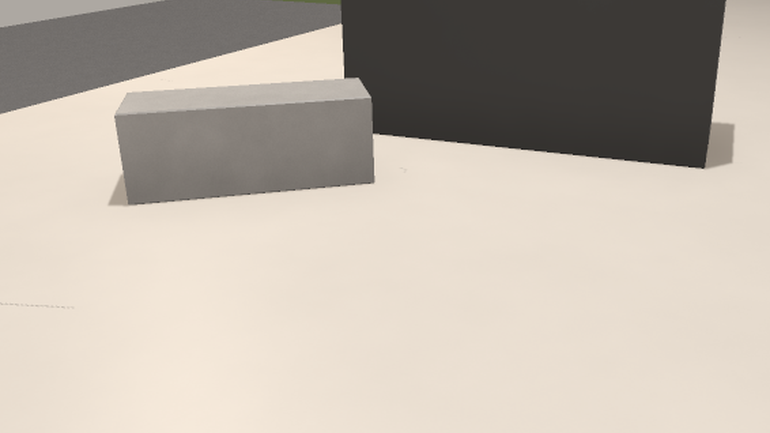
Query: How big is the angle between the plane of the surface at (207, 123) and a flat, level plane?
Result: 90 deg
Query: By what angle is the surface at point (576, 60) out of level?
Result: 90 deg
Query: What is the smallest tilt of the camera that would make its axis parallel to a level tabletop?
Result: 23 deg
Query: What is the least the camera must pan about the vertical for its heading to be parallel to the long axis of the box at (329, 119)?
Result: 81 deg
